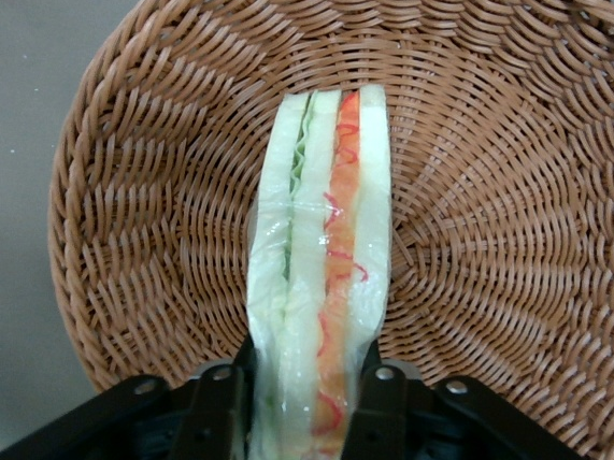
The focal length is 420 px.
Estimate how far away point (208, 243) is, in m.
0.225
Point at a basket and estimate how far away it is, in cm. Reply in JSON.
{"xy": [539, 213], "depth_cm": 20.7}
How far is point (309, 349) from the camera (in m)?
0.126
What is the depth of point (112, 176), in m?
0.192
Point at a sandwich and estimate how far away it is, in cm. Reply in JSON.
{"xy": [323, 299], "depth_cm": 13.2}
